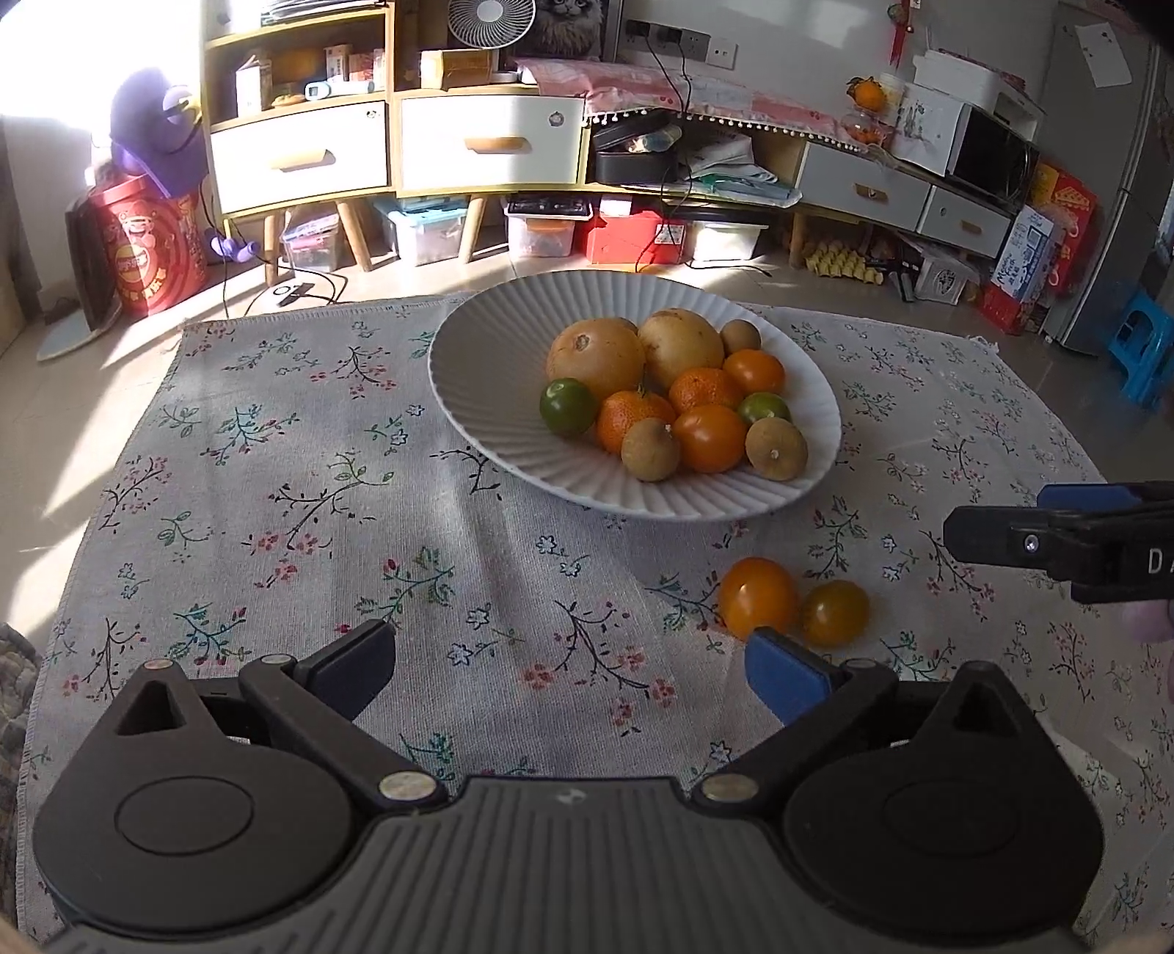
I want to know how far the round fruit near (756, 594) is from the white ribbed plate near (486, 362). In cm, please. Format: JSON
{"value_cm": 16.5}
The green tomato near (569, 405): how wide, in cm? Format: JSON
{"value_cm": 2.4}
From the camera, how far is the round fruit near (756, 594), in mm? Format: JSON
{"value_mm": 192}
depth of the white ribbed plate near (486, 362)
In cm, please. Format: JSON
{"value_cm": 26.1}
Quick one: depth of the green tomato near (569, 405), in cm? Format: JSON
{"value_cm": 23.5}
